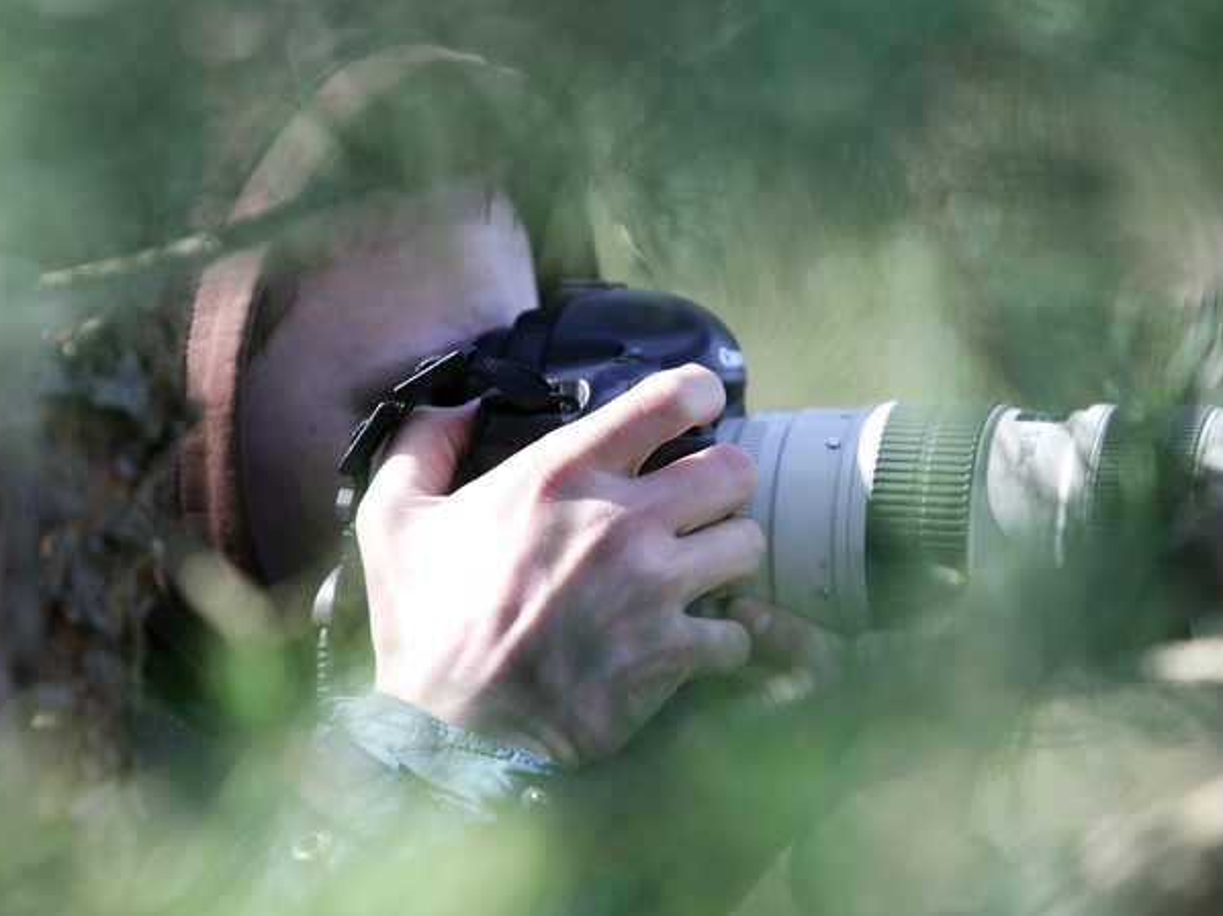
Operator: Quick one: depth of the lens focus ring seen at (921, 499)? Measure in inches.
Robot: about 26.6 inches
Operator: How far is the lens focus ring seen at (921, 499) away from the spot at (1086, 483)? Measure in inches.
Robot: about 7.4 inches
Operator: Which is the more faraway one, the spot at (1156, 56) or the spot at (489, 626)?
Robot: the spot at (489, 626)
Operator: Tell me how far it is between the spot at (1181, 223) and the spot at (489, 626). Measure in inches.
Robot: about 13.6 inches
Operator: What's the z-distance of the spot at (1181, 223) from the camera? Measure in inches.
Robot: about 19.0 inches
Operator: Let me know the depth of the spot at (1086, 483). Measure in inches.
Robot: about 19.2 inches
